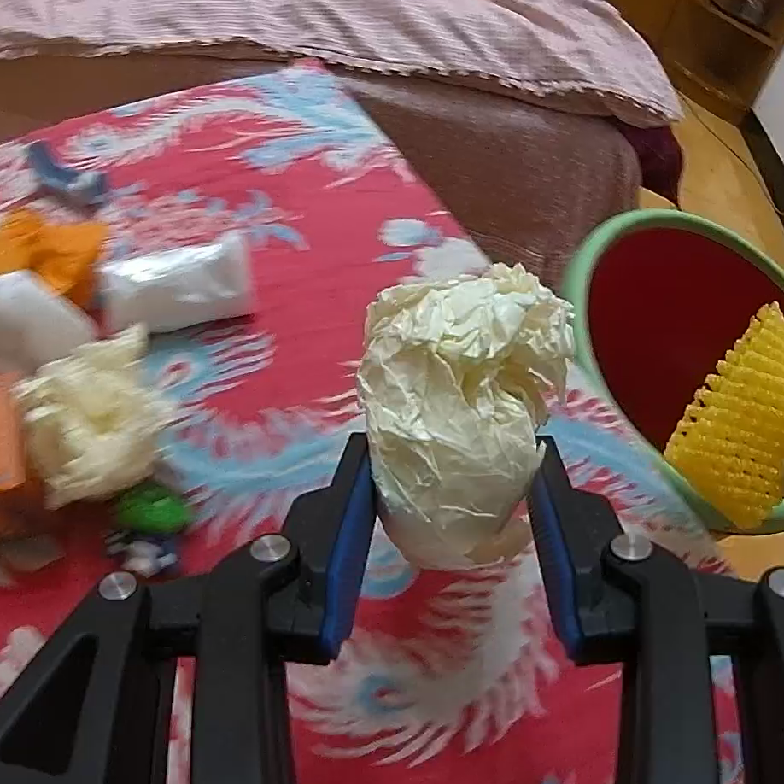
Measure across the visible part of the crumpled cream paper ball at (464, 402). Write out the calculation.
True span ≈ 6.6 cm
Endpoints: (464, 275), (464, 568)
Span in pixels = 568 - 275 = 293 px
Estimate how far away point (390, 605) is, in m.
0.16
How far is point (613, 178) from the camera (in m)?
0.67
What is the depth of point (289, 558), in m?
0.07
